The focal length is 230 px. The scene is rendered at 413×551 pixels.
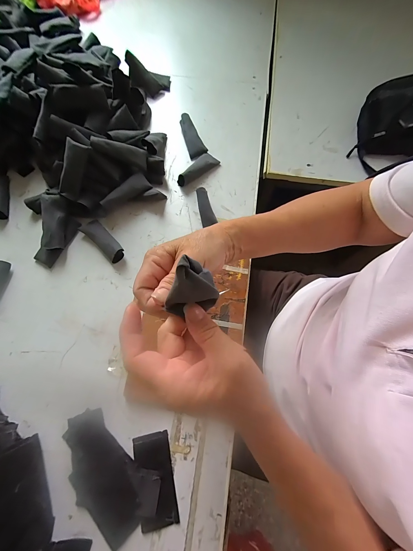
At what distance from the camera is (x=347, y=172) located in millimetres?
518

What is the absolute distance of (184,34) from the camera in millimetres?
701

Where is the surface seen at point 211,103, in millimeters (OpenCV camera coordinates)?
(13, -444, 590)

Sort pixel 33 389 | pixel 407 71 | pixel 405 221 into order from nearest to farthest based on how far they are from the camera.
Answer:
pixel 405 221 → pixel 33 389 → pixel 407 71

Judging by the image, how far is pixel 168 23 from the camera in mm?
693

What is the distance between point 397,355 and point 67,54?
79.7cm

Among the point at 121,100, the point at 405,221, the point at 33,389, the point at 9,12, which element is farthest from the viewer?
the point at 9,12

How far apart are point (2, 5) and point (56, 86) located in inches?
22.21

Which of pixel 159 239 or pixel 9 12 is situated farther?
pixel 9 12

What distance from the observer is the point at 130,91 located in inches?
20.01

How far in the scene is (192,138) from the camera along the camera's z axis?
0.534 m

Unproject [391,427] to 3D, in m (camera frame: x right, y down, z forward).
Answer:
(0.133, 0.109, 0.164)

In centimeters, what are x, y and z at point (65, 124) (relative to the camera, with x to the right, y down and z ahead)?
(-26.2, -28.0, 42.4)

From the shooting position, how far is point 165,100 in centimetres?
59.7

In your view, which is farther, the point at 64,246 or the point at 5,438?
the point at 64,246

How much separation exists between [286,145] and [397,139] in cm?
23.6

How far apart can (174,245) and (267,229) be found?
0.115m

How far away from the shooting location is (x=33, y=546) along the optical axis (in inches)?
11.98

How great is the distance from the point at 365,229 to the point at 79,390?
49.0 centimetres

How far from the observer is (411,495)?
143mm

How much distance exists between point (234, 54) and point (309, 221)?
2.522 feet

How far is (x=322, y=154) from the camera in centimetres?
53.0

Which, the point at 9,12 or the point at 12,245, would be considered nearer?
the point at 12,245
